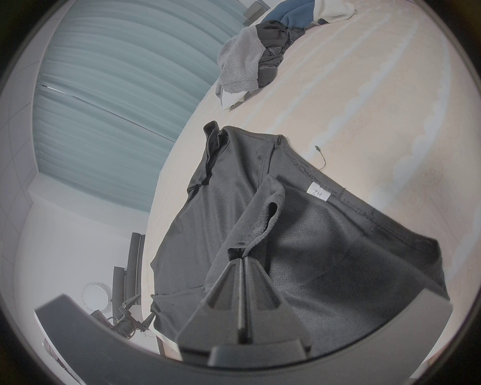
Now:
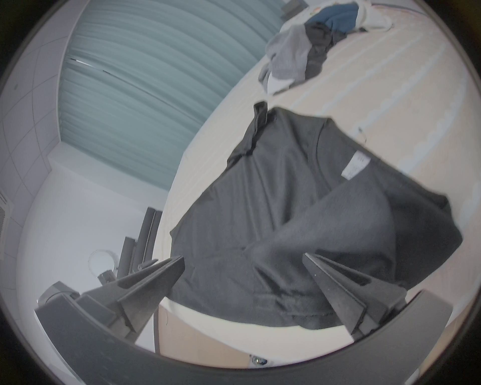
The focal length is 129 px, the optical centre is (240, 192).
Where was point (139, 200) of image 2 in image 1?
[123, 227]
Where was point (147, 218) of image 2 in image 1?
[134, 244]
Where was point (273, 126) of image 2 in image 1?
[227, 149]
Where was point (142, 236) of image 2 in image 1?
[131, 263]
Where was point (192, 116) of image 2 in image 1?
[165, 135]
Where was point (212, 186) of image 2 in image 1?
[178, 217]
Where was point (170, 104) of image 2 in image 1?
[140, 125]
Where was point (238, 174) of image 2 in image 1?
[198, 206]
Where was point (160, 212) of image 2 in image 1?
[144, 238]
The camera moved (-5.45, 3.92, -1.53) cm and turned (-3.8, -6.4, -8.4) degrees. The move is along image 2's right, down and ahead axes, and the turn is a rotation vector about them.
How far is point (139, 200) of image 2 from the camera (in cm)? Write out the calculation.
Same point in image 1: (123, 227)
Lens distortion: too large to triangulate
Depth by eye: about 195.5 cm
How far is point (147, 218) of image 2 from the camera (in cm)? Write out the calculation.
Same point in image 1: (134, 244)
Lens distortion: too large to triangulate
Depth by eye: about 191.6 cm
